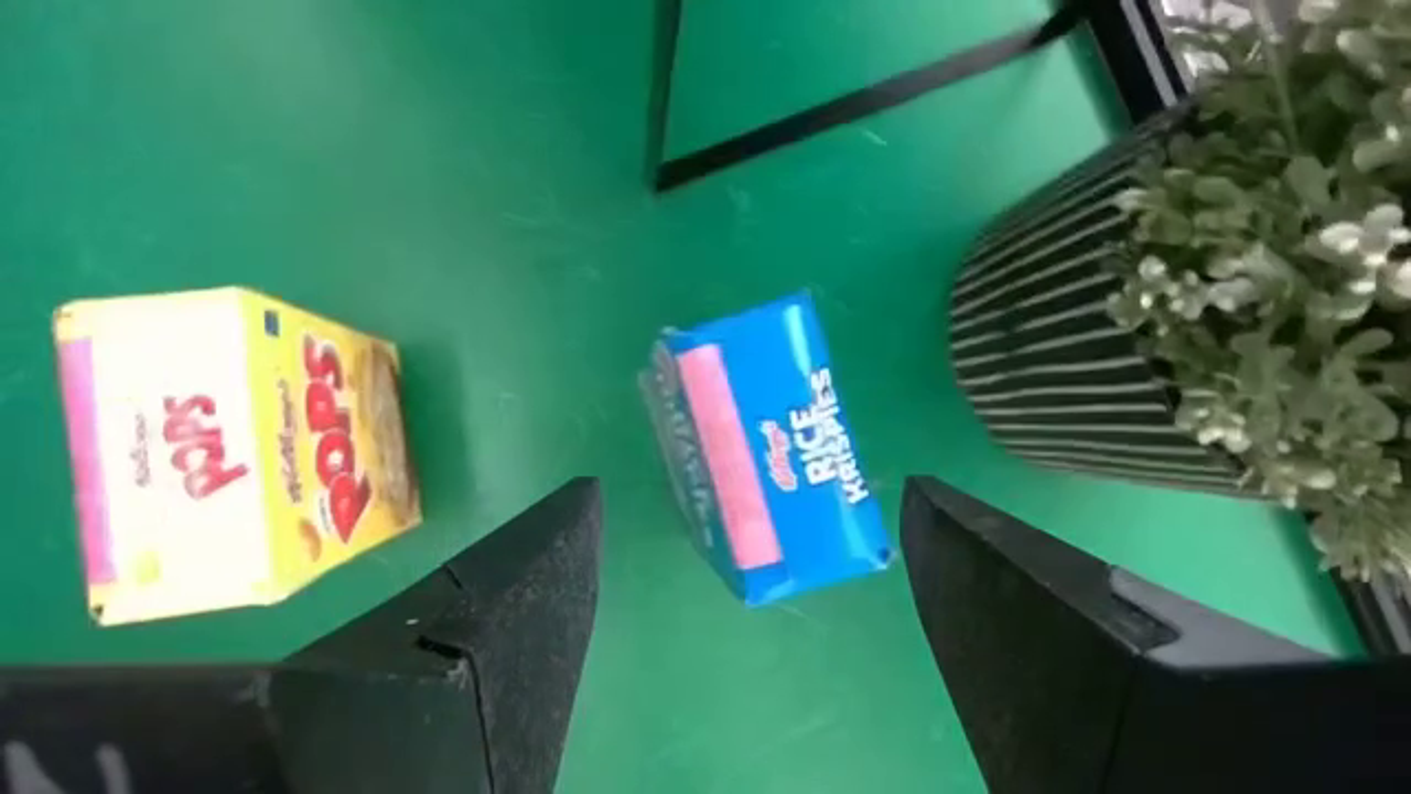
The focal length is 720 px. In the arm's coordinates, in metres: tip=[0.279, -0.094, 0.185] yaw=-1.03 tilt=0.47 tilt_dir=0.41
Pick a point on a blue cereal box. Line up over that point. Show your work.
Blue cereal box: pixel (759, 477)
Going straight down, the gripper lands at: (727, 496)
Gap right in the picture ≈ 0.008 m
Gap up in the picture ≈ 0.004 m
Picture right, in the arm's axes = (cos(yaw), sin(yaw)) = (cos(-1.03), sin(-1.03)) = (0.515, -0.857)
Picture up, in the arm's axes = (-sin(yaw), cos(yaw)) = (0.857, 0.515)
Move = gap right · picture right + gap up · picture up = 0.008 · (0.515, -0.857) + 0.004 · (0.857, 0.515) = (0.008, -0.005) m
Target = tip + move = (0.279, -0.094) + (0.008, -0.005) = (0.287, -0.099) m
Length of the move = √(0.008² + (-0.005)²) = 0.009 m
Lined up to begin with (within 0.02 m)? 0.009 < 0.02, so yes
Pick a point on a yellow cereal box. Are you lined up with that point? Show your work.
Yellow cereal box: pixel (232, 477)
Going straight down, the gripper lands at: (727, 496)
Gap right in the picture ≈ -0.115 m
Gap up in the picture ≈ 0.005 m
Picture right, in the arm's axes = (cos(yaw), sin(yaw)) = (cos(-1.03), sin(-1.03)) = (0.515, -0.857)
Picture up, in the arm's axes = (-sin(yaw), cos(yaw)) = (0.857, 0.515)
Move = gap right · picture right + gap up · picture up = -0.115 · (0.515, -0.857) + 0.005 · (0.857, 0.515) = (-0.055, 0.101) m
Target = tip + move = (0.279, -0.094) + (-0.055, 0.101) = (0.224, 0.007) m
Length of the move = √((-0.055)² + 0.101²) = 0.115 m
Lined up (within 0.02 m)? 0.115 ≥ 0.02, so no
